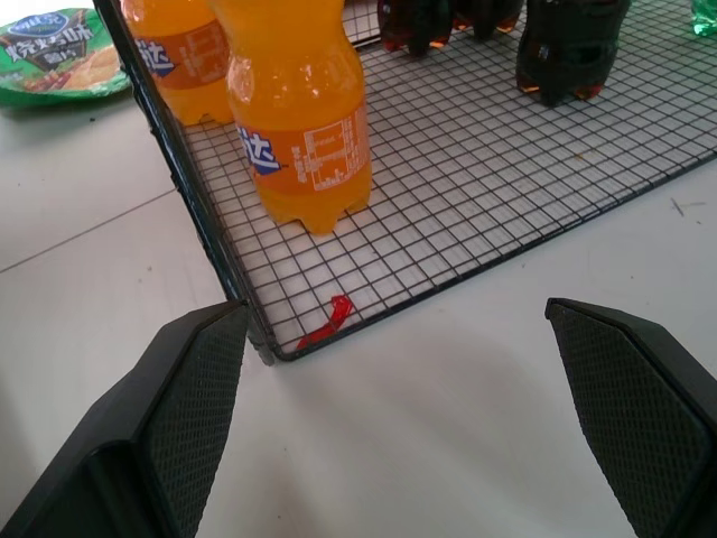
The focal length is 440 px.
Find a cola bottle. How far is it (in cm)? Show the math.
Position in the image: (568, 42)
Endpoints: (519, 53), (616, 53)
Apparent span = 616 − 519 = 97 px
Actual span ≈ 5.7 cm
Depth = focal length × actual span / apparent span = 440 × 5.7 / 97 = 25.9 cm
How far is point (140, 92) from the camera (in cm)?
13.0
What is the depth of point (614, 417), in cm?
7.8
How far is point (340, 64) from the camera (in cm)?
18.5
